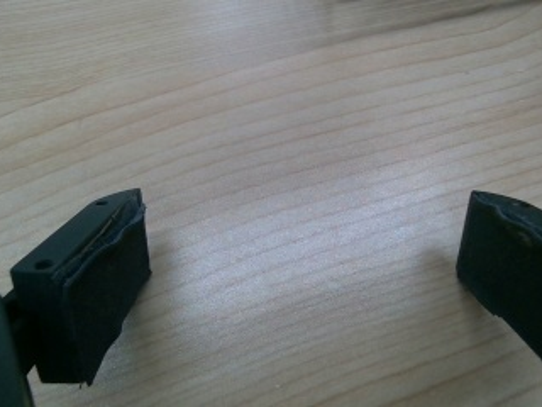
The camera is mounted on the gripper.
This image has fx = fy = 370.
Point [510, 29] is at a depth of 5.6 inches.
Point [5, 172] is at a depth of 4.4 inches.
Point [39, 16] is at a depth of 5.7 inches.
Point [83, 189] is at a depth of 4.4 inches.
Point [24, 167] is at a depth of 4.5 inches.
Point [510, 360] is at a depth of 3.6 inches.
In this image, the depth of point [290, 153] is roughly 4.6 inches.
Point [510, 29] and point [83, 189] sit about 6.5 inches from each other.
